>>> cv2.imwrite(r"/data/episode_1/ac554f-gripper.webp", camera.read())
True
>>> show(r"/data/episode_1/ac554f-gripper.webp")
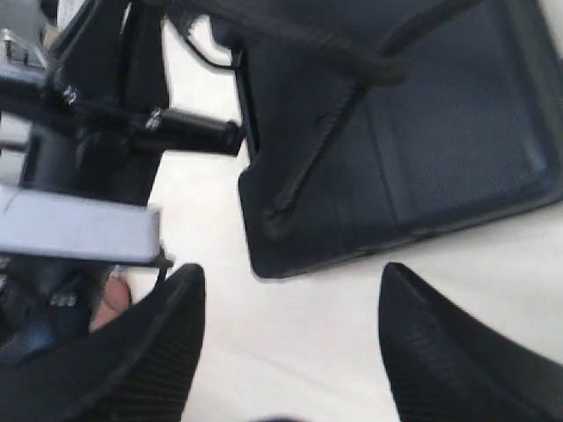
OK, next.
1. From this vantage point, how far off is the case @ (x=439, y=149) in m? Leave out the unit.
0.194
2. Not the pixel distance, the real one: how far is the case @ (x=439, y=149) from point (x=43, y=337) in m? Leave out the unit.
0.227
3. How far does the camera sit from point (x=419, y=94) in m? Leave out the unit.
0.203
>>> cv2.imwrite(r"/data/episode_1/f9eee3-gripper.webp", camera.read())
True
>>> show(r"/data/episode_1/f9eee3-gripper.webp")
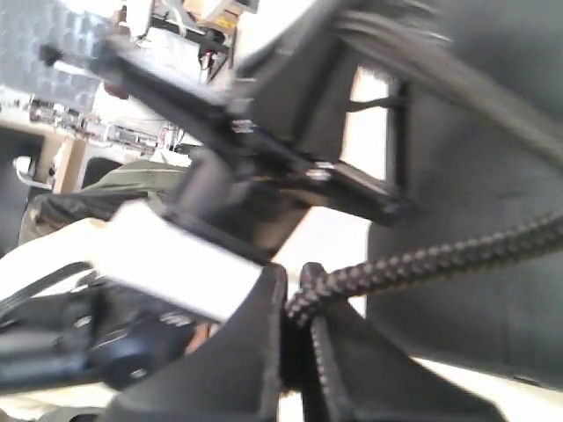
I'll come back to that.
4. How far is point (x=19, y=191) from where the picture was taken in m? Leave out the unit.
2.938
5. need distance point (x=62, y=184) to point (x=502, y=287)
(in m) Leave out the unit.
3.199
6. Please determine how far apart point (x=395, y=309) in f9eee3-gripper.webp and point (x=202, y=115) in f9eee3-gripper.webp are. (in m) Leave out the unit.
0.161
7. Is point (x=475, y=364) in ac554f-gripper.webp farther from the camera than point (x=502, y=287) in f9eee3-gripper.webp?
No.
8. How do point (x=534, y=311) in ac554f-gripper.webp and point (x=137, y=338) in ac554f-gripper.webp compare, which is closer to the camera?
point (x=137, y=338) in ac554f-gripper.webp
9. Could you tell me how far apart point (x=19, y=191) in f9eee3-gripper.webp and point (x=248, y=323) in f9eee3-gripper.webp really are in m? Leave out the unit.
3.344
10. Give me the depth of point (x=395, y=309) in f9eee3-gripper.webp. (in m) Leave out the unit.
0.257
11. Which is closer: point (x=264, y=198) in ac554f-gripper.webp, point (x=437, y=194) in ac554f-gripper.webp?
point (x=437, y=194) in ac554f-gripper.webp
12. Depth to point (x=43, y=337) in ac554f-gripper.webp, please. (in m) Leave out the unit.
0.238
